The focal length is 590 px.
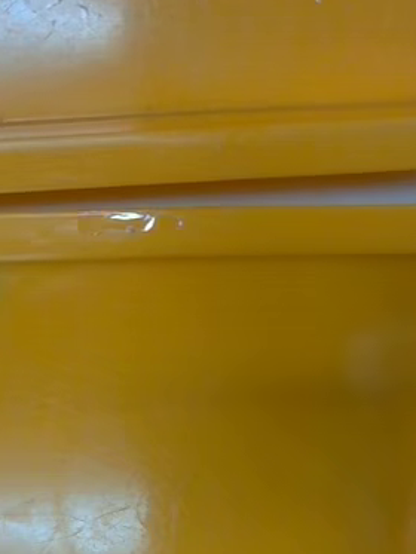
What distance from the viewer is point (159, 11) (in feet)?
0.719

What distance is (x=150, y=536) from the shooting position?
0.899 ft

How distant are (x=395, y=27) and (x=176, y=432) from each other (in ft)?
0.611

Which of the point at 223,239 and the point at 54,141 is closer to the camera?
the point at 223,239

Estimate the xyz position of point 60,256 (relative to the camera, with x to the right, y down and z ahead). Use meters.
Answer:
(-0.045, -0.006, 0.175)

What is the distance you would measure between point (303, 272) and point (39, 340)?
0.116 metres

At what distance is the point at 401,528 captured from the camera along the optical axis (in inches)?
11.20

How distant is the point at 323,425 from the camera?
0.267m

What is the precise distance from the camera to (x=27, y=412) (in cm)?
25.3

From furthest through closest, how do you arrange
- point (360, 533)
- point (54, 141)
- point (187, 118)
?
point (360, 533) → point (187, 118) → point (54, 141)

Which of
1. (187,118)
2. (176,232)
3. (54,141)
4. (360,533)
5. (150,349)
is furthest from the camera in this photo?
(360,533)

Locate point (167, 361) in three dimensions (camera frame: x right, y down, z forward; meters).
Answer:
(-0.018, 0.037, 0.253)

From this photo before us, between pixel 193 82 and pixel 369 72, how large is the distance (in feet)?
0.217

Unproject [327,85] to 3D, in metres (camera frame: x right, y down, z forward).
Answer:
(0.045, -0.072, 0.230)

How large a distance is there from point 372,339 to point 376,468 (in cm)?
6.7

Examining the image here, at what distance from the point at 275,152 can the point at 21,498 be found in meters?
0.192

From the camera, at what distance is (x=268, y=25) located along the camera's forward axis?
223 millimetres

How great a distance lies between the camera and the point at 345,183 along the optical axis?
0.752 feet

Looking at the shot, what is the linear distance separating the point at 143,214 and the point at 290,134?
64mm

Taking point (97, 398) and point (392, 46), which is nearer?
point (392, 46)

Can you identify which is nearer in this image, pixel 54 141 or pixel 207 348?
pixel 54 141

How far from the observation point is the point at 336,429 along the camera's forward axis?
0.268m

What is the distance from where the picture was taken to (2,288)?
0.239 metres
